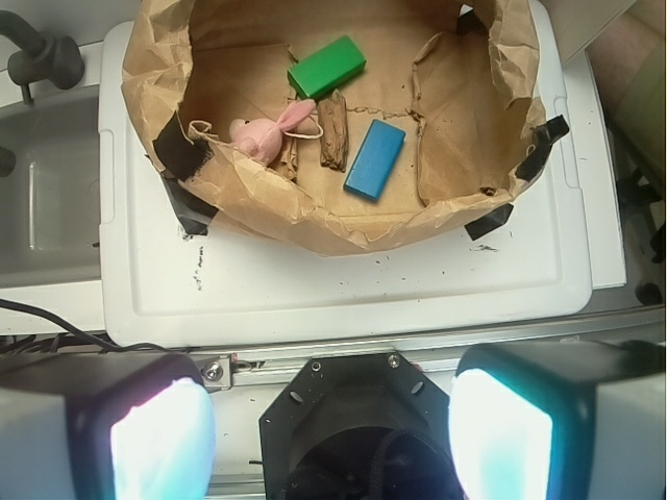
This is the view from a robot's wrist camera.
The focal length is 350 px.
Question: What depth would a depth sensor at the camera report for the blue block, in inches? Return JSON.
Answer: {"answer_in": 10.9}

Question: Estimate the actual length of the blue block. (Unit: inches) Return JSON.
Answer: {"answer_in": 2.5}

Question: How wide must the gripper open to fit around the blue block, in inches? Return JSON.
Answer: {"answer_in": 1.2}

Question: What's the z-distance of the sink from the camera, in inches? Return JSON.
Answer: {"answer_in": 12.9}

